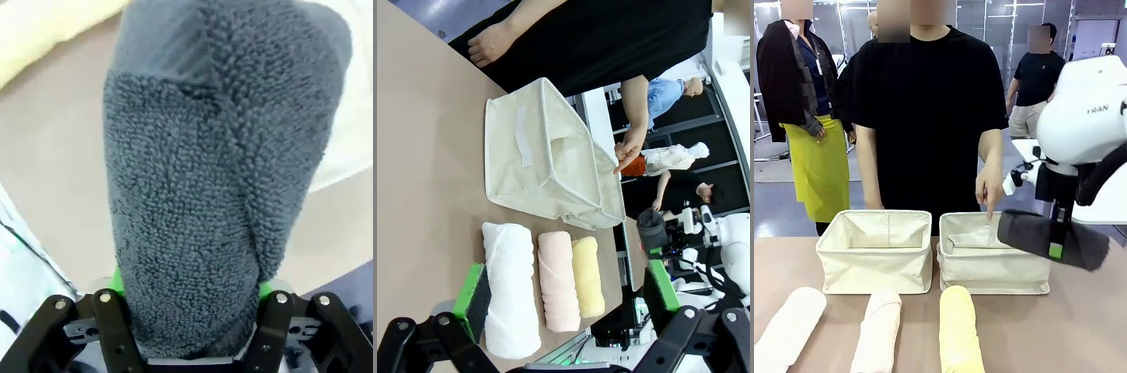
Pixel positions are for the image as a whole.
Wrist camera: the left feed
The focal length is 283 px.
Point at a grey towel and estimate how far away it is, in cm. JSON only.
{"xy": [215, 175], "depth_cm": 7.4}
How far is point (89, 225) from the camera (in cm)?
35.7
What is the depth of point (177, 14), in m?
0.062
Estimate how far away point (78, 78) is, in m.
0.277
